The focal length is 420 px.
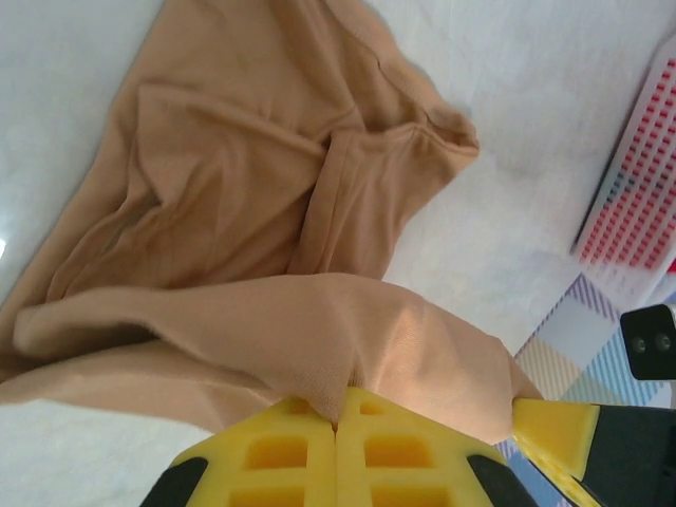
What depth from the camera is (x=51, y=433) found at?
0.727ft

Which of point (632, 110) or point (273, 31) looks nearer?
point (273, 31)

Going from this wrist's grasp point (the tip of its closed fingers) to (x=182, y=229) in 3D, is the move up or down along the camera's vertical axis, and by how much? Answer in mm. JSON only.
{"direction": "up", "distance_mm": 47}

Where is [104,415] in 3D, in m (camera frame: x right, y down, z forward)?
(-0.131, 0.092, 0.236)

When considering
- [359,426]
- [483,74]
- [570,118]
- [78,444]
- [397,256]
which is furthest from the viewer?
[570,118]

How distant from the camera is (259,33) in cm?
17.5

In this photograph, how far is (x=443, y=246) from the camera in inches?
13.91

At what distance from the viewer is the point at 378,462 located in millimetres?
72

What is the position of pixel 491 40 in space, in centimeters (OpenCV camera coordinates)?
(9.9, -13.3, 25.6)

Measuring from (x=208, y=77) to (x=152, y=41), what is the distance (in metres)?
0.025

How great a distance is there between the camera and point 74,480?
0.818 feet

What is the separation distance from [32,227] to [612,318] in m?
0.758

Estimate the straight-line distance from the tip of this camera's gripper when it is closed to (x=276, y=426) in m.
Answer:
0.023

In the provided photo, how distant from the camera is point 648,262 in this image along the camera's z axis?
450 millimetres

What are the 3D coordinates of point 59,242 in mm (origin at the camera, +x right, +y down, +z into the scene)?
(-112, -5, 169)

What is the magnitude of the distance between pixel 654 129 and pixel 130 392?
505 millimetres

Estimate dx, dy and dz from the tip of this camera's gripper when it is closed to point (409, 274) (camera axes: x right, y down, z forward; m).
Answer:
(0.063, -0.019, 0.253)

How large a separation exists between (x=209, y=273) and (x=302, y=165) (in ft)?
0.245

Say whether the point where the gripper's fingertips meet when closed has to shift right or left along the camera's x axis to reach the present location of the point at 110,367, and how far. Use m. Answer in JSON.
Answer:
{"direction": "left", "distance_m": 0.095}

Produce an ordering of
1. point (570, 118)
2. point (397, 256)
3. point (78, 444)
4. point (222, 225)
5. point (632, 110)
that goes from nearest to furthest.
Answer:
point (222, 225) < point (78, 444) < point (397, 256) < point (570, 118) < point (632, 110)

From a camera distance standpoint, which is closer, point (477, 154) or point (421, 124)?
point (421, 124)

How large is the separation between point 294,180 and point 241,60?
65 mm

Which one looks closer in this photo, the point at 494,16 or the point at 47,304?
the point at 47,304

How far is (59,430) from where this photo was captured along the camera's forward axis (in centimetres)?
22.4

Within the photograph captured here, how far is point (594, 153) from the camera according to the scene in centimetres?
43.2

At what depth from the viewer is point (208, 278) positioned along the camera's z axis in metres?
0.216

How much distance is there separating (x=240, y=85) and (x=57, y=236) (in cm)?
9.9
